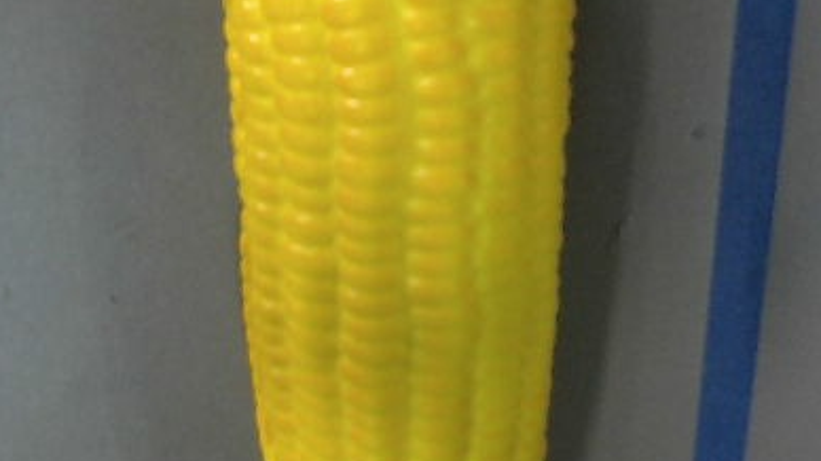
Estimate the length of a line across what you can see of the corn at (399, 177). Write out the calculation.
Real size ≈ 4.5 cm
Opposite edges: (235, 168), (560, 186)
Size in pixels = √((560 - 235)² + (186 - 168)²) = 325 px
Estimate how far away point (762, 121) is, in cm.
17.1
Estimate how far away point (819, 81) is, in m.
0.169
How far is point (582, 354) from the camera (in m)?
0.184
